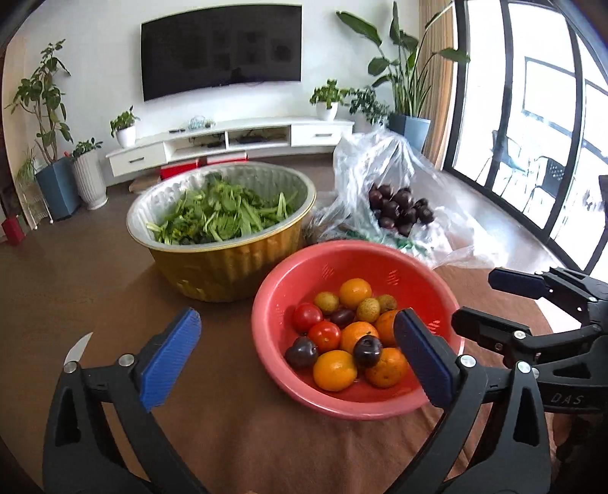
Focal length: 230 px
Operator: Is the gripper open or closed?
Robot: The gripper is open.
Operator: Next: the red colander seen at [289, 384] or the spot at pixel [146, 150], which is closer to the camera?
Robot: red colander seen at [289, 384]
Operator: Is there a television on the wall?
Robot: Yes, a black television is mounted on the wall.
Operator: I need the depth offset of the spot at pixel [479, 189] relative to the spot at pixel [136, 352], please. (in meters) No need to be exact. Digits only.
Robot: 1.6
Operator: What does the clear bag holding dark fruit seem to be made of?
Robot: Thin clear plastic
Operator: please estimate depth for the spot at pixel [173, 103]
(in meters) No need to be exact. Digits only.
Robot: 1.5
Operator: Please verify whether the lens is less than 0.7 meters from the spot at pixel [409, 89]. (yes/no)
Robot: No
